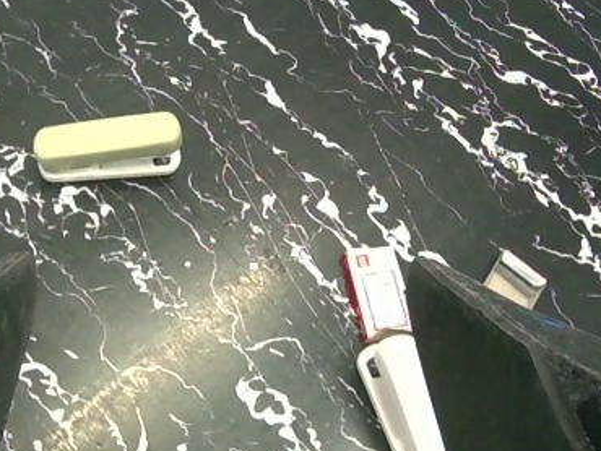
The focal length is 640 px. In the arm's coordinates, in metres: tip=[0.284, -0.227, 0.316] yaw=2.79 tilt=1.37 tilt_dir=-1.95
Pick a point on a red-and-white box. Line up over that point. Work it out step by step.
Red-and-white box: at (376, 286)
Going straight down, the gripper lands at: (143, 439)
Offset right in the image ~ 0.161 m
Offset up in the image ~ 0.109 m
Image right, in the arm's axes = (cos(yaw), sin(yaw)) = (cos(2.79), sin(2.79)) = (-0.939, 0.344)
Image up, in the arm's axes = (-sin(yaw), cos(yaw)) = (-0.344, -0.939)
Move = offset right * image right + offset up * image up = 0.161 * (-0.939, 0.344) + 0.109 * (-0.344, -0.939) = (-0.189, -0.047) m
Goal = tip + move = (0.284, -0.227) + (-0.189, -0.047) = (0.095, -0.274) m
Distance to move = sqrt((-0.189)**2 + (-0.047)**2) = 0.195 m
Lined up before the move (within 0.02 m)? 0.195 >= 0.02, so no
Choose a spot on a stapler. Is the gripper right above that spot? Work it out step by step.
Stapler: at (130, 146)
Going straight down, the gripper lands at: (143, 439)
Offset right in the image ~ -0.026 m
Offset up in the image ~ 0.187 m
Image right, in the arm's axes = (cos(yaw), sin(yaw)) = (cos(2.79), sin(2.79)) = (-0.939, 0.344)
Image up, in the arm's axes = (-sin(yaw), cos(yaw)) = (-0.344, -0.939)
Move = offset right * image right + offset up * image up = -0.026 * (-0.939, 0.344) + 0.187 * (-0.344, -0.939) = (-0.040, -0.185) m
Goal = tip + move = (0.284, -0.227) + (-0.040, -0.185) = (0.244, -0.412) m
Distance to move = sqrt((-0.040)**2 + (-0.185)**2) = 0.189 m
Lined up (within 0.02 m)? 0.189 >= 0.02, so no
